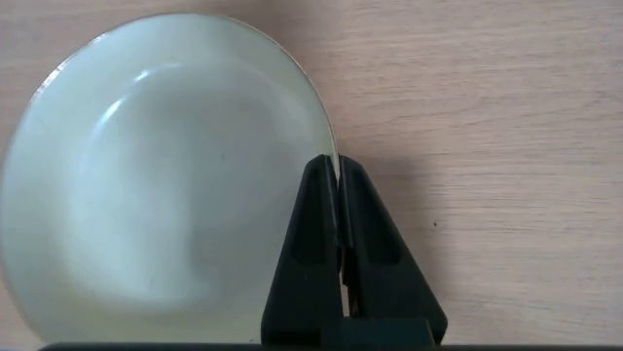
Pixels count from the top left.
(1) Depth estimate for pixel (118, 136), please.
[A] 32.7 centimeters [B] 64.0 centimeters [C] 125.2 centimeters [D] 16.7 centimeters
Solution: D
